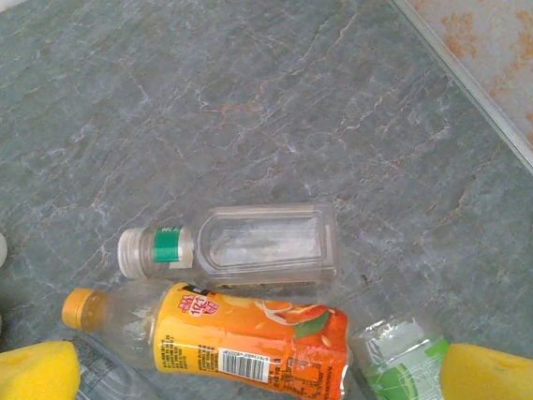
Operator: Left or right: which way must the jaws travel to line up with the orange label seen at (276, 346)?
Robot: right
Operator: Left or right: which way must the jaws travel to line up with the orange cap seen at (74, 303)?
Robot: left
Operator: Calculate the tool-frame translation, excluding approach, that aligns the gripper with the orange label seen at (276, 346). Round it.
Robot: 1 centimetre to the right, 10 centimetres down
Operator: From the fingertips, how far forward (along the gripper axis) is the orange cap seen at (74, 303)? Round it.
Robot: 14 centimetres
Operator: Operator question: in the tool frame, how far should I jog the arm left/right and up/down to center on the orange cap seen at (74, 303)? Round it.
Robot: 13 centimetres left, 10 centimetres down
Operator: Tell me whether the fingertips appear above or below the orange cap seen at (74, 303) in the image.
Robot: below
